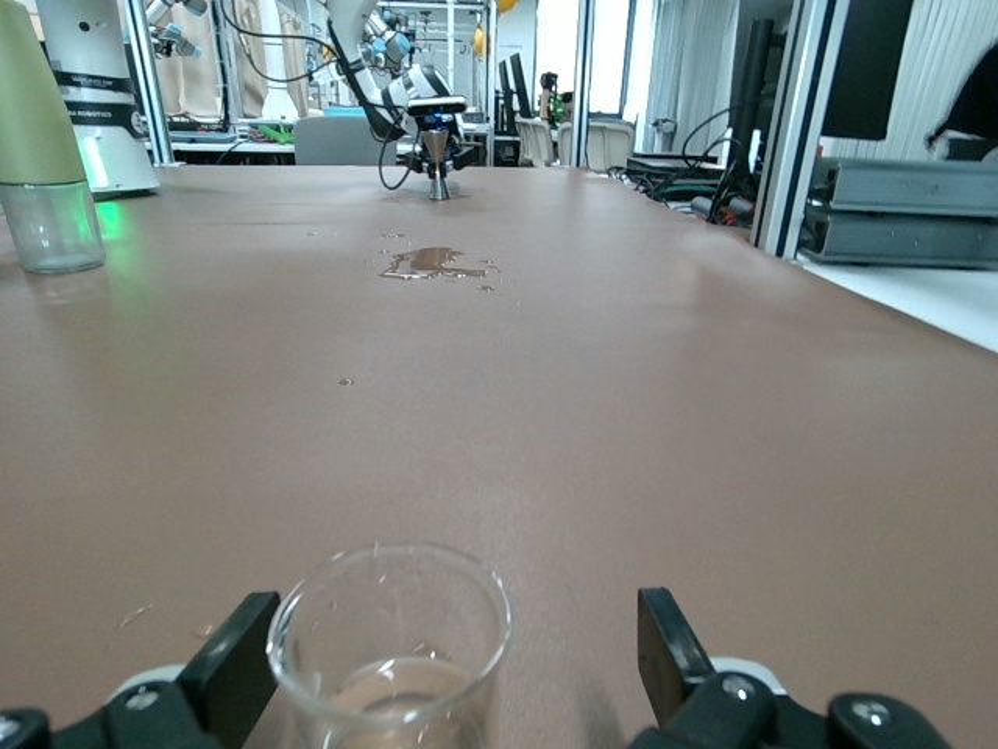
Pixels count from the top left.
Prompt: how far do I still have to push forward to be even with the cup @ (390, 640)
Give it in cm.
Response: approximately 1.2 centimetres

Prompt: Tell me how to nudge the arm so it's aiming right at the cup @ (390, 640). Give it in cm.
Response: left: 2.2 centimetres, down: 2.0 centimetres

